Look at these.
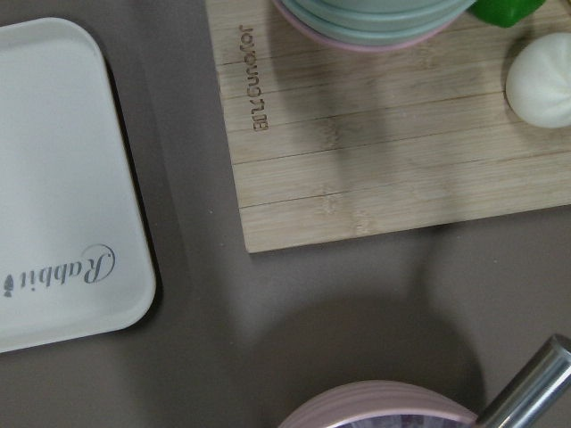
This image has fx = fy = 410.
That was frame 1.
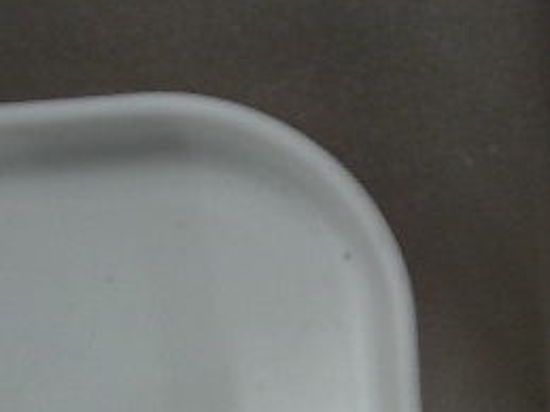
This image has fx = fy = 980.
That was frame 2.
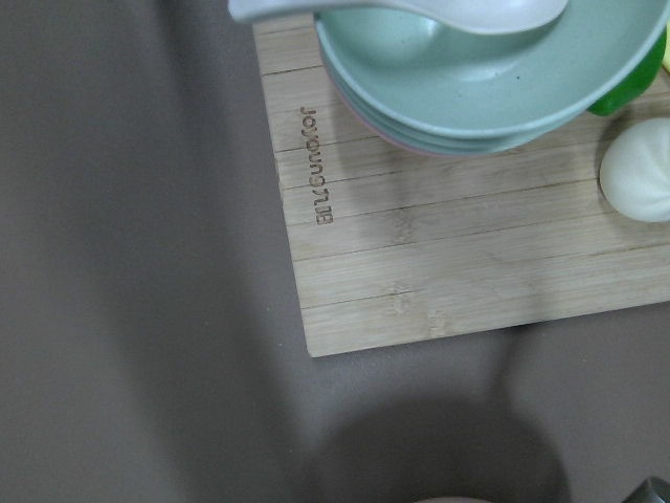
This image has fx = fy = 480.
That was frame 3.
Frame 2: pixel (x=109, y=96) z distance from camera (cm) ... 15
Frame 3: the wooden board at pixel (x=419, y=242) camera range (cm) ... 30
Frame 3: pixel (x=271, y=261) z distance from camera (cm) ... 32
